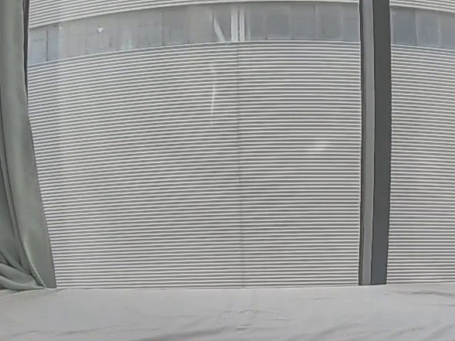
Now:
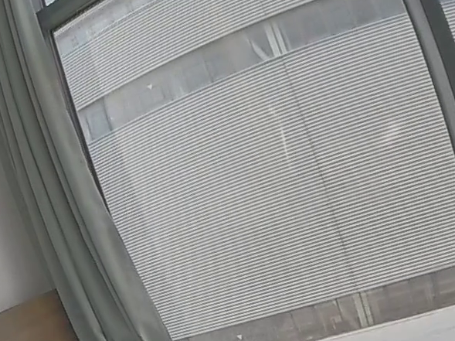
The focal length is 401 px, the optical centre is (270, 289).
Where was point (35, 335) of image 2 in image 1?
out of view
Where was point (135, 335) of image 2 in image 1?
[18, 242]
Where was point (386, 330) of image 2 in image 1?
[257, 291]
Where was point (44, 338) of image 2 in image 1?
out of view
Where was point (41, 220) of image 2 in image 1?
out of view
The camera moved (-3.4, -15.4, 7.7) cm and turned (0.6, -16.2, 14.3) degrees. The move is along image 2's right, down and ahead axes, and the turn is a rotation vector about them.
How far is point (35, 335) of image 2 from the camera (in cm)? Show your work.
Same point in image 1: out of view, so can't triangulate
Depth by eye ≈ 134.8 cm
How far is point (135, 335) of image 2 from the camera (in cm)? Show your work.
Same point in image 1: (18, 242)
Lens distortion: too large to triangulate
Depth by eye ≈ 155.0 cm
